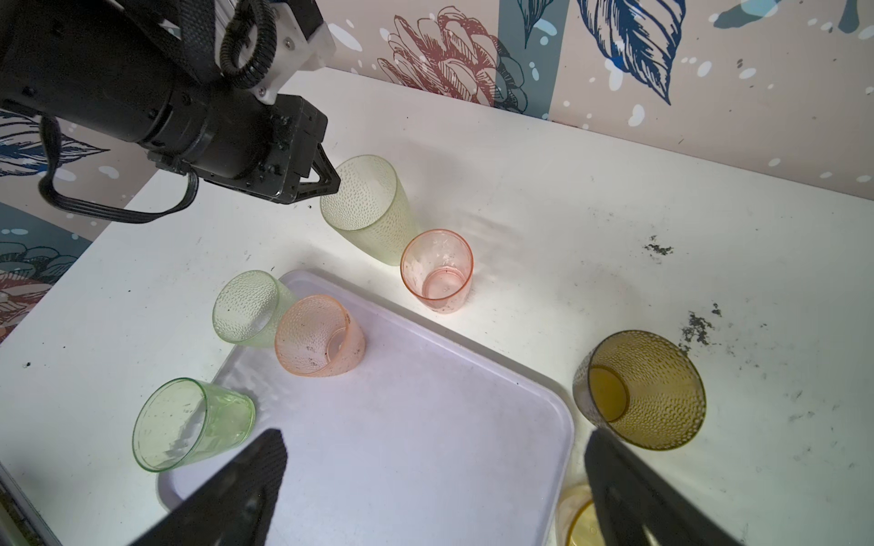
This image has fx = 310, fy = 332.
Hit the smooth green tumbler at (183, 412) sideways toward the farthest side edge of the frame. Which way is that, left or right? right
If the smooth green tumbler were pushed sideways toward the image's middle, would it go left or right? right
